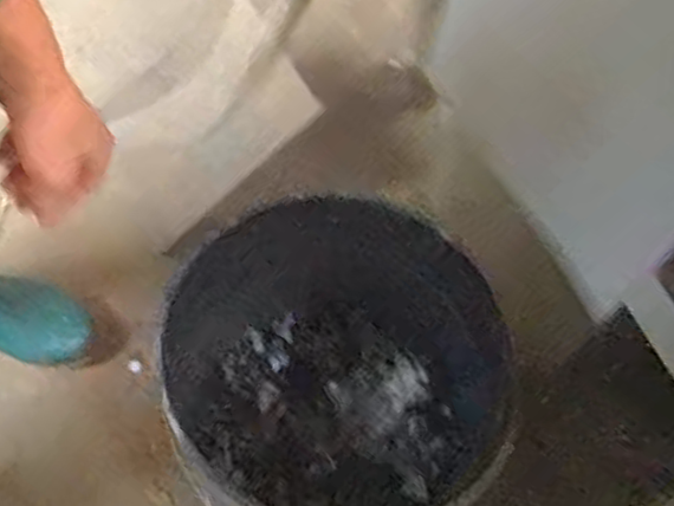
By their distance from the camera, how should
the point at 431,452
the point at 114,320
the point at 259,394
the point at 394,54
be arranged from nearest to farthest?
the point at 431,452 → the point at 259,394 → the point at 114,320 → the point at 394,54

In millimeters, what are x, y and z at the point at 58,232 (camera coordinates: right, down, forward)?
(-363, -27, 1032)

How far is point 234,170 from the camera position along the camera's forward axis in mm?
1023

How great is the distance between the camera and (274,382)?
0.887 m

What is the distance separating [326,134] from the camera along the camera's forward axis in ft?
3.846

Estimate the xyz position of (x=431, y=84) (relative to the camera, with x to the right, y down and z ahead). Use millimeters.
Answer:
(124, -222, 1065)

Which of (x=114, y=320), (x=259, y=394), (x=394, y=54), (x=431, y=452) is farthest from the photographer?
(x=394, y=54)

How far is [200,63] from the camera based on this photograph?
40.79 inches

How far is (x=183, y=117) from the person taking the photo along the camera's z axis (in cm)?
103.8

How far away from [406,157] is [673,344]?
20.60 inches

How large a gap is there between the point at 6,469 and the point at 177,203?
382 millimetres

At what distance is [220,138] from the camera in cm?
102.7

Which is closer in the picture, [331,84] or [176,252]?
[176,252]

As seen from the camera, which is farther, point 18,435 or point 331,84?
point 331,84

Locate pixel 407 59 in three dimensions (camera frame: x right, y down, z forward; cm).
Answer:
(9.5, -26.2, 109.2)

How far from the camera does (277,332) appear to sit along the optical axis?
2.975 feet

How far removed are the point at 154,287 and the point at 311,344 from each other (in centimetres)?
24.0

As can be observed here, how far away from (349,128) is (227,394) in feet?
1.522

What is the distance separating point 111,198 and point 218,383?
31.1cm

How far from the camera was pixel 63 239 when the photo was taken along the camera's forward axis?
1029mm

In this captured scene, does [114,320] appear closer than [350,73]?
Yes

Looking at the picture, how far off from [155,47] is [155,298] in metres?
0.376

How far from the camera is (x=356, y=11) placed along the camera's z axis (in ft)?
3.829
